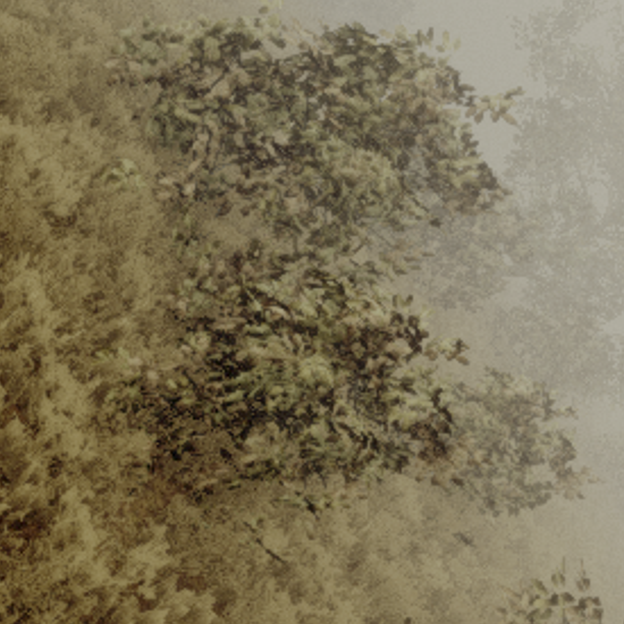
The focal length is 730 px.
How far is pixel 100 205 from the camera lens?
21.6 feet

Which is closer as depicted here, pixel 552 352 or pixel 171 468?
pixel 171 468

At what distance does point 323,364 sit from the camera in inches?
203

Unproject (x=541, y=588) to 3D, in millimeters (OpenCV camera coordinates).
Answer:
(1883, 2317, 6389)

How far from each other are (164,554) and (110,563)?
1.22ft

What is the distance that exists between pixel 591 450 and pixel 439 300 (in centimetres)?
1018

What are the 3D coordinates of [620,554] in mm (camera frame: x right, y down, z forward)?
(7080, 5637, 17897)

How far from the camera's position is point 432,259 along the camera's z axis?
1854 cm

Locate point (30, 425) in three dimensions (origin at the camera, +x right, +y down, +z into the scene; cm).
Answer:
(-193, 76, 479)

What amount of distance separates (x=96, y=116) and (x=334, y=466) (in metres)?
4.77

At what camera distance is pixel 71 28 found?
795 centimetres

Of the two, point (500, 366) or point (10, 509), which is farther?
point (500, 366)

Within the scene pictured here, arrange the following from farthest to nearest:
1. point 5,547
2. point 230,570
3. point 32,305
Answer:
point 230,570
point 32,305
point 5,547

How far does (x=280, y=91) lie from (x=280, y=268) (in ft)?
6.30

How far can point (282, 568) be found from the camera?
20.4 ft

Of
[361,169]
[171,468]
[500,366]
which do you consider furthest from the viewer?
[500,366]

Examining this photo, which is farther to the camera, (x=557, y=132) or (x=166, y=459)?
(x=557, y=132)

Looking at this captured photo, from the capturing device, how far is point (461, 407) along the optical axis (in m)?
9.03

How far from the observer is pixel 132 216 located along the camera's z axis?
6737 mm

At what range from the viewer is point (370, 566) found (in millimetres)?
7044

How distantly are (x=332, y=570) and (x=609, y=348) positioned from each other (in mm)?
17833

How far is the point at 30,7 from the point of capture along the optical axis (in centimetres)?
743

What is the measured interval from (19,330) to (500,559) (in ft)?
24.5
